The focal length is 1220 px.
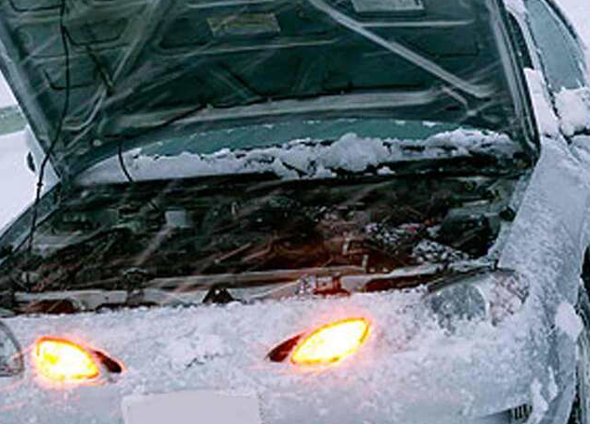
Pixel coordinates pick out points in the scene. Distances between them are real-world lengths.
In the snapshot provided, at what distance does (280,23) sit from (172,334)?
150cm

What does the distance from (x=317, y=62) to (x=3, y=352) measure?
1.71 meters

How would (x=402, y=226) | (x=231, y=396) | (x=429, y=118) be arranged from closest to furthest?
(x=231, y=396)
(x=402, y=226)
(x=429, y=118)

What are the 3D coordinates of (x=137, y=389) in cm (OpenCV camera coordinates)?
(-41, 46, 327)

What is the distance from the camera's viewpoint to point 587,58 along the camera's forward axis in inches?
215

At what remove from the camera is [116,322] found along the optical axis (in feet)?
11.1

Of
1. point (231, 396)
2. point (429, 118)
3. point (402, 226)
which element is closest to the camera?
point (231, 396)

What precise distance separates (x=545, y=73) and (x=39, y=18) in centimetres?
190

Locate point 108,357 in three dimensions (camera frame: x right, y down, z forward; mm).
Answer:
(-500, 390, 3343)

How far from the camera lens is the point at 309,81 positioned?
468 cm

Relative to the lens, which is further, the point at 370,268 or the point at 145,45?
the point at 145,45

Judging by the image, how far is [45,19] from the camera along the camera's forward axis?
430 cm

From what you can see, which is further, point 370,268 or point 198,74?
point 198,74

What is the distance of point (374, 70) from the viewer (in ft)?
15.0

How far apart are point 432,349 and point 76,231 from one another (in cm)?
161

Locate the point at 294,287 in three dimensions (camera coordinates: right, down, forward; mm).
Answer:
(-1, 205, 3358)

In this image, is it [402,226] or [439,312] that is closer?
[439,312]

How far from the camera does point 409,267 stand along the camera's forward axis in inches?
134

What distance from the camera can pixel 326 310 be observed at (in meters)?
3.26

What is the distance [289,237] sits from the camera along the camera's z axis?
3.93 m

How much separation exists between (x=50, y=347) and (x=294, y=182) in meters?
1.41

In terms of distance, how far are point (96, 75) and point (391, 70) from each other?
43.2 inches

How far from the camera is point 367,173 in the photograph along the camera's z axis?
179 inches
